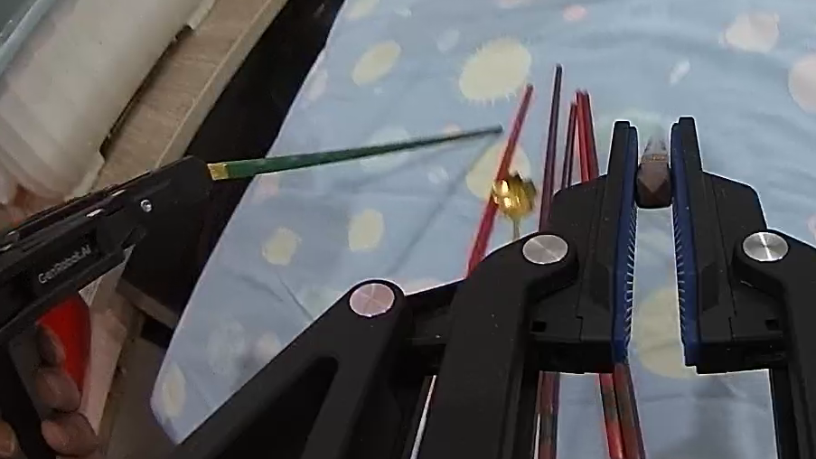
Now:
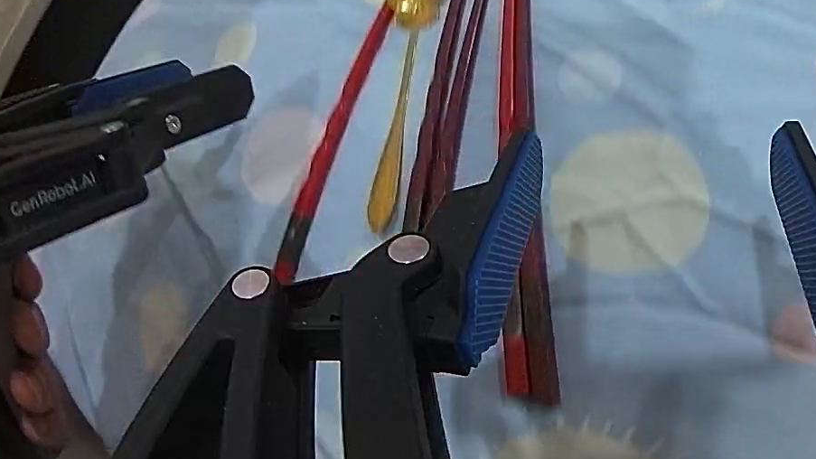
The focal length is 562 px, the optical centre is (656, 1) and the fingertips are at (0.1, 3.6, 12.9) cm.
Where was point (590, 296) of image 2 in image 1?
[662, 394]
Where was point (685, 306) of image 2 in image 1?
[727, 398]
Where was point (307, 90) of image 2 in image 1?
[438, 265]
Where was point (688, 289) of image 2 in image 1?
[728, 387]
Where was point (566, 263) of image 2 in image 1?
[645, 374]
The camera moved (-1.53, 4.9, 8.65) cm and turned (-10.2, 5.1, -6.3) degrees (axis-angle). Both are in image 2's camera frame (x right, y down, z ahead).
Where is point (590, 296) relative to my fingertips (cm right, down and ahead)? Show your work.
In image 1: (662, 394)
Lens distortion: too large to triangulate
Estimated depth ≈ 15.6 cm
Right of the camera ≈ -2.1 cm
Down from the camera ≈ 9.1 cm
From the fingertips = (right, down, depth) − fingertips = (-2.1, 9.1, 15.6) − (0.1, 3.6, 12.9) = (-2.2, 5.5, 2.7) cm
Would the fingertips close on that exact spot? no
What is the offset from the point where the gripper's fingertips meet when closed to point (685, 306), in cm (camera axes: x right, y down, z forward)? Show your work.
In image 1: (727, 398)
Lens distortion: large, but it has little effect on this depth
With the camera's turn undone = (727, 398) rotated by (10.2, -5.1, 6.3) degrees = (638, 265)
Parallax in x = 638 − 685 = -47 px
Pixels from centre = 638 − 656 = -18 px
Depth = (focal length × move right − pixels from centre × move ahead) ÷ parallax = (562 × (-1.53) − (-18) × 8.65) ÷ (-47) = (-859.86 − (-155.7)) ÷ (-47) = -704.16 ÷ (-47) = 15.0 cm
Right of the camera ≈ 0.9 cm
Down from the camera ≈ 9.1 cm
From the fingertips = (right, down, depth) − fingertips = (0.9, 9.1, 15.0) − (0.1, 3.6, 12.9) = (0.8, 5.5, 2.1) cm
Would the fingertips close on that exact spot? no
